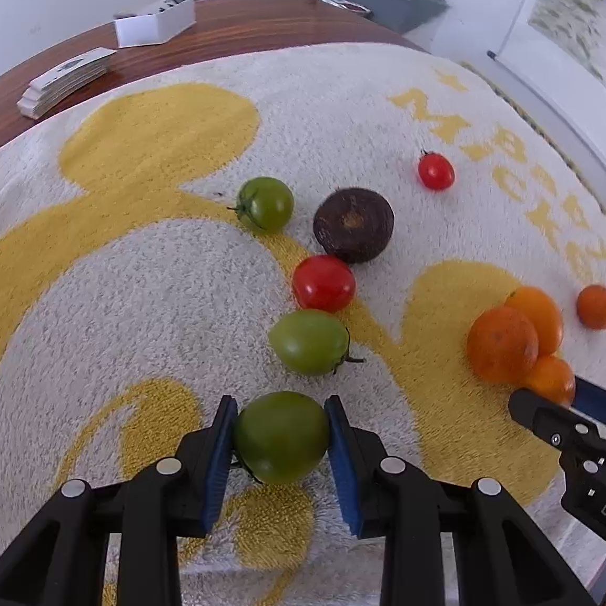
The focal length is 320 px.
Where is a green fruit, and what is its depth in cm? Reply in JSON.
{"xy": [282, 430], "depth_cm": 10.0}
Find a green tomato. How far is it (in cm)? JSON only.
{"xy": [265, 199], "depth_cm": 14.6}
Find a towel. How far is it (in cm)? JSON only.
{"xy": [78, 301], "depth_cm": 14.3}
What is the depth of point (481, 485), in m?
0.064
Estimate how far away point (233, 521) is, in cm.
11.1
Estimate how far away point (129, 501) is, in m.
0.062
